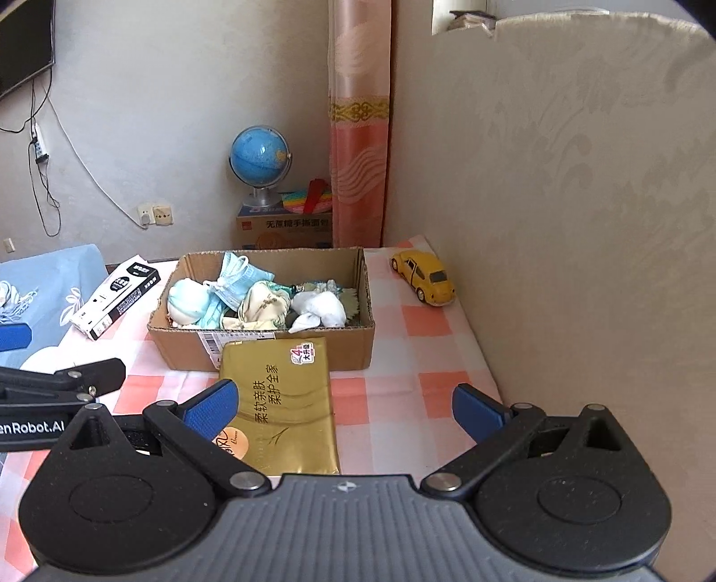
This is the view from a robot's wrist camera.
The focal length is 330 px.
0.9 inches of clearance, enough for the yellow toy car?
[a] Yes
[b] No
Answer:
b
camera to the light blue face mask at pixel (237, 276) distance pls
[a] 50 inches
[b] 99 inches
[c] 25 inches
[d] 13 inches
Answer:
d
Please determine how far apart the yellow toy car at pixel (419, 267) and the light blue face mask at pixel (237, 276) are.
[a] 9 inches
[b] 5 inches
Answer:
a
